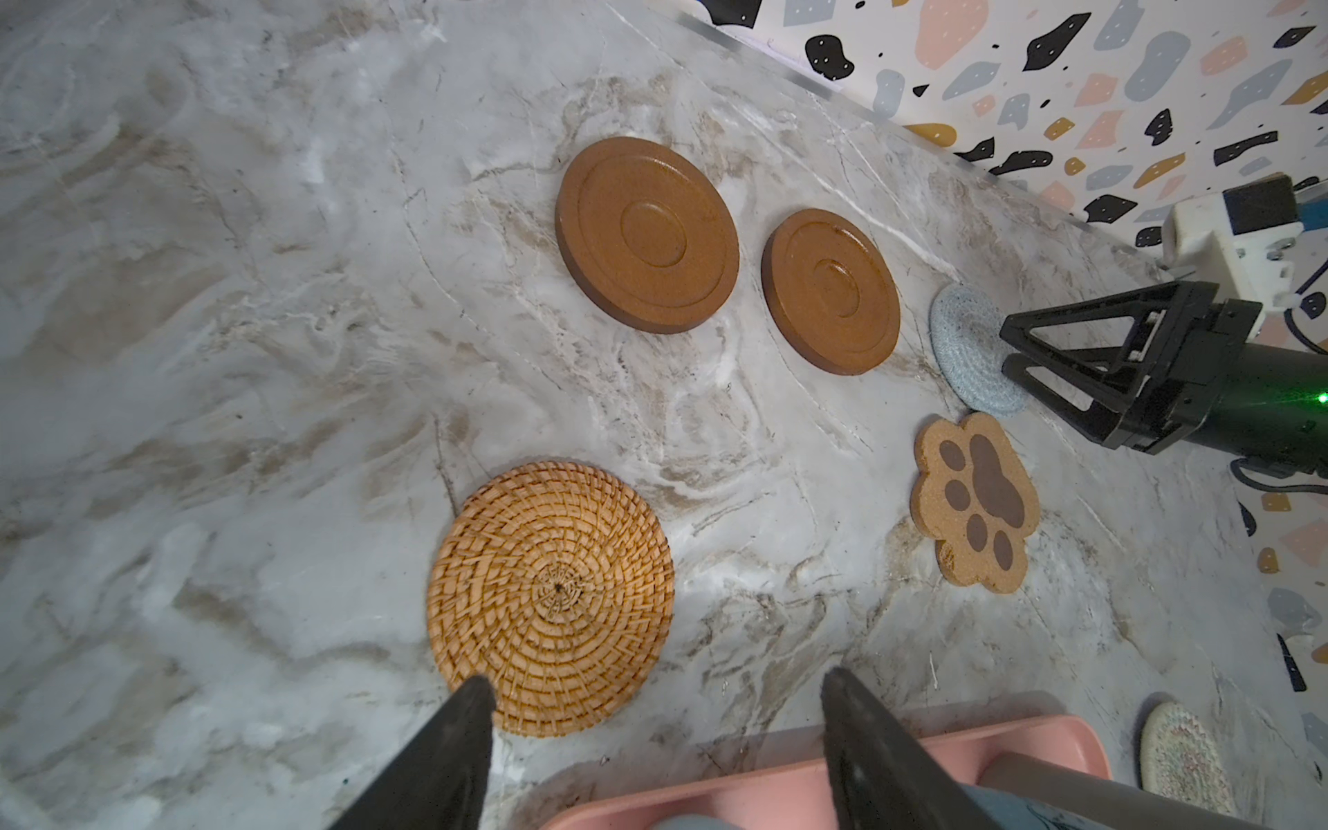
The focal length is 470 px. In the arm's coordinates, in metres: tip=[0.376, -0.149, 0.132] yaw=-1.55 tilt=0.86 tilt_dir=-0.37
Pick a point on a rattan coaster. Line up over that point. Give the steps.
Rattan coaster: pixel (550, 589)
Spot straight below the gripper: (546, 641)
Error right in the image ~ 0.000 m
Error up in the image ~ 0.019 m
Image right, in the arm's axes = (cos(yaw), sin(yaw)) = (cos(-1.55), sin(-1.55)) = (0.021, -1.000)
Image up, in the arm's axes = (-sin(yaw), cos(yaw)) = (1.000, 0.021)
Move = error right * image right + error up * image up = 0.000 * (0.021, -1.000) + 0.019 * (1.000, 0.021) = (0.019, 0.000) m
New position = tip + move = (0.376, -0.149) + (0.019, 0.000) = (0.395, -0.149) m
Distance to move = sqrt(0.019**2 + 0.000**2) = 0.019 m
Lined up already (within 0.02 m)? 0.019 < 0.02, so yes
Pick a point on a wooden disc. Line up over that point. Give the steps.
Wooden disc: pixel (643, 223)
Spot straight below the gripper: (546, 641)
Error right in the image ~ 0.038 m
Error up in the image ~ 0.202 m
Image right, in the arm's axes = (cos(yaw), sin(yaw)) = (cos(-1.55), sin(-1.55)) = (0.021, -1.000)
Image up, in the arm's axes = (-sin(yaw), cos(yaw)) = (1.000, 0.021)
Move = error right * image right + error up * image up = 0.038 * (0.021, -1.000) + 0.202 * (1.000, 0.021) = (0.203, -0.034) m
New position = tip + move = (0.376, -0.149) + (0.203, -0.034) = (0.579, -0.183) m
Distance to move = sqrt(0.203**2 + (-0.034)**2) = 0.206 m
Lined up already (within 0.02 m)? 0.206 >= 0.02, so no
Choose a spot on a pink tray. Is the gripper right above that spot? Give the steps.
Pink tray: pixel (768, 799)
Spot straight below the gripper: (546, 641)
Error right in the image ~ 0.109 m
Error up in the image ~ -0.069 m
Image right, in the arm's axes = (cos(yaw), sin(yaw)) = (cos(-1.55), sin(-1.55)) = (0.021, -1.000)
Image up, in the arm's axes = (-sin(yaw), cos(yaw)) = (1.000, 0.021)
Move = error right * image right + error up * image up = 0.109 * (0.021, -1.000) + (-0.069) * (1.000, 0.021) = (-0.067, -0.110) m
New position = tip + move = (0.376, -0.149) + (-0.067, -0.110) = (0.309, -0.259) m
Distance to move = sqrt((-0.067)**2 + (-0.110)**2) = 0.129 m
Lined up (within 0.02 m)? 0.129 >= 0.02, so no
